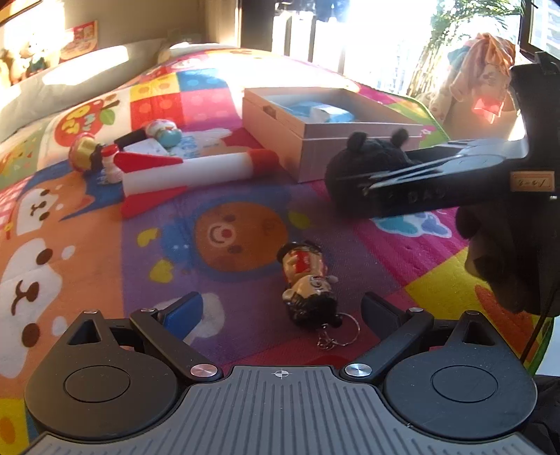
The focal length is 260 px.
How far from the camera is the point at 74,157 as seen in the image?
25.3 cm

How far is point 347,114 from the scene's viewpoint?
1.211 feet

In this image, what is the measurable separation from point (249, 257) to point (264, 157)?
12.1cm

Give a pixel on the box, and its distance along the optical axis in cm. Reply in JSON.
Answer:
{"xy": [322, 151], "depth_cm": 26.3}

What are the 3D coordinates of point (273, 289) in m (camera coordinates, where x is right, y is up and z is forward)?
(-0.005, -0.041, 0.177)

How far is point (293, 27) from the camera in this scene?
10.038 feet

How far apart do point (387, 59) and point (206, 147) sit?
2811 millimetres

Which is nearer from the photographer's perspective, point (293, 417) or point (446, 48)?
point (293, 417)

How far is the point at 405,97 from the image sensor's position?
1.850ft

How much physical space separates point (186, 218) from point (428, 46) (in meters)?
2.11

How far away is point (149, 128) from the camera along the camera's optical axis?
31.8 cm

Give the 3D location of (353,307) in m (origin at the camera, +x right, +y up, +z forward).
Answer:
(0.050, -0.053, 0.170)

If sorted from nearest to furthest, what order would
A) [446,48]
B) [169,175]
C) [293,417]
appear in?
[293,417] → [169,175] → [446,48]

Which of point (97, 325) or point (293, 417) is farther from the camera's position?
point (97, 325)

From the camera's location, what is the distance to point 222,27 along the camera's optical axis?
0.91 m

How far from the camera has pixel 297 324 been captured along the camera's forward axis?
0.504 ft

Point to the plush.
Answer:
(354,165)

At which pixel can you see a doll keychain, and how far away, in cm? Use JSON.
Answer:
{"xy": [308, 284], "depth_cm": 14.6}

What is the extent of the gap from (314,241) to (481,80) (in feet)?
3.06

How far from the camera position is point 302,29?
293.4cm
